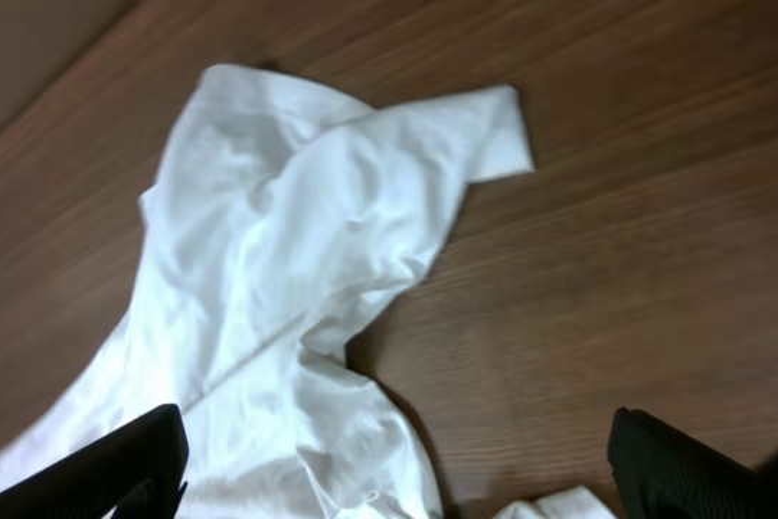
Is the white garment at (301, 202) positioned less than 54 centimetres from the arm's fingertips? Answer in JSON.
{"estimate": true}
